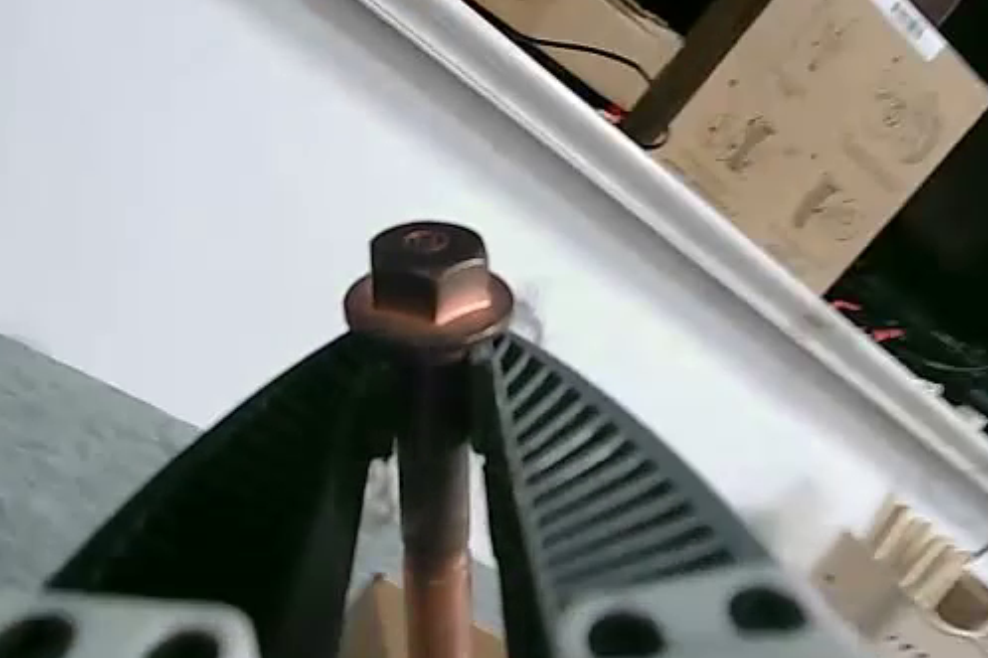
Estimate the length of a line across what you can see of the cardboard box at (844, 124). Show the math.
True size ≈ 18.8 cm
Edge pixels: (710, 10), (917, 187)
Apparent size = √((917 − 710)² + (187 − 10)²) = 272 px
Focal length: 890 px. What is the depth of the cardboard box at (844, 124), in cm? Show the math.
Depth = focal length × true size ÷ apparent size = 890 × 18.8 ÷ 272 = 61.5 cm
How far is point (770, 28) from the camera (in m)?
0.548
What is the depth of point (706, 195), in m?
0.578
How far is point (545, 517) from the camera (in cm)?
8.9
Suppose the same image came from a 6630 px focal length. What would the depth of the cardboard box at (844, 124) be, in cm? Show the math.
Depth = focal length × true size ÷ apparent size = 6630 × 18.8 ÷ 272 = 458.2 cm
